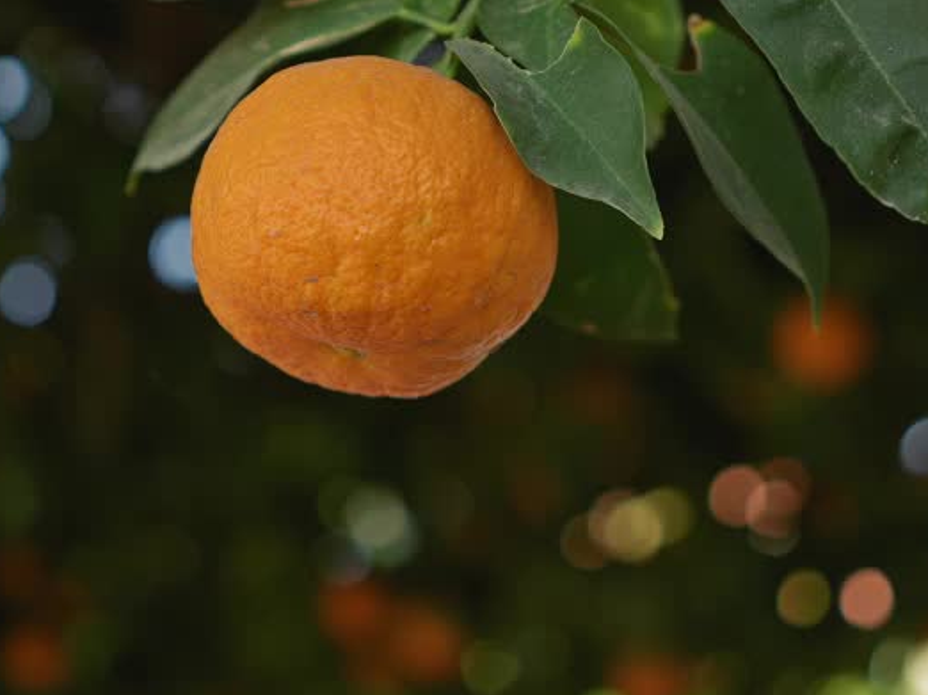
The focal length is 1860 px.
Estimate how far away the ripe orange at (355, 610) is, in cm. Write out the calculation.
Endpoints: (319, 610), (393, 610)
Physical size ≈ 13.8 cm
Apparent size = 393 - 319 = 74 px
Distance = focal length · physical size / apparent size = 1860 · 13.8 / 74 = 346.9 cm
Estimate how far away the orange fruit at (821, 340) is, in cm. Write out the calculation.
Endpoints: (771, 345), (872, 345)
Physical size ≈ 12.6 cm
Apparent size = 872 - 771 = 101 px
Distance = focal length · physical size / apparent size = 1860 · 12.6 / 101 = 232.0 cm
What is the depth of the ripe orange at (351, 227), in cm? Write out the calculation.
Endpoints: (189, 227), (558, 227)
Physical size ≈ 13.2 cm
Apparent size = 558 - 189 = 369 px
Distance = focal length · physical size / apparent size = 1860 · 13.2 / 369 = 66.5 cm
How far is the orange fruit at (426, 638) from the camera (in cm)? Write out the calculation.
Endpoints: (425, 604), (425, 683)
Physical size ≈ 14.9 cm
Apparent size = 683 - 604 = 79 px
Distance = focal length · physical size / apparent size = 1860 · 14.9 / 79 = 350.8 cm
